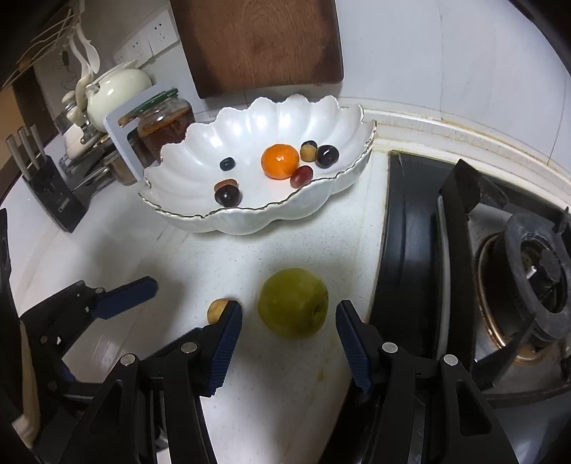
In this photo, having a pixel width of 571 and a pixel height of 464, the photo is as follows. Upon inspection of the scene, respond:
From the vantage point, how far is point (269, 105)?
0.31 m

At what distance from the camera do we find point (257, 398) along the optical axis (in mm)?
128

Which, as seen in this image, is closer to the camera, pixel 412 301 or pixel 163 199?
pixel 412 301

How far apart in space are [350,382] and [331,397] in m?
0.02

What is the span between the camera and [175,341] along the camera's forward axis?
0.526ft

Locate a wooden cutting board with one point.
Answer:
(256, 43)

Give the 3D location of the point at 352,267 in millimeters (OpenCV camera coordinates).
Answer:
(54, 18, 180)

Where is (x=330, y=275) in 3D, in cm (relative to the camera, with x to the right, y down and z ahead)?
(3.5, 2.5, 17.9)

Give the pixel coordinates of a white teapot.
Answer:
(115, 91)

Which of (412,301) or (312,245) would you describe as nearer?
(412,301)

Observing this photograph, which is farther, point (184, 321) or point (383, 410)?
point (184, 321)

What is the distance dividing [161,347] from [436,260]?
0.848ft

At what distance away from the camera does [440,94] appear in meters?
0.21

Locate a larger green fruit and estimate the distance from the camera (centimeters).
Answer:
(293,302), 12.5 centimeters

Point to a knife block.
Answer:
(53, 193)

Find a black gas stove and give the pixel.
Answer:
(499, 267)

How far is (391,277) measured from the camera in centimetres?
16.3

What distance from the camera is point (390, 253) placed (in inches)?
6.94

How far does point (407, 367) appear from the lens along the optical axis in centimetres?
6.0

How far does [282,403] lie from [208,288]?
0.12 m

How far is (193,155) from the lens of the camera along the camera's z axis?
0.977 feet

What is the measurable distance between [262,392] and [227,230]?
131 mm
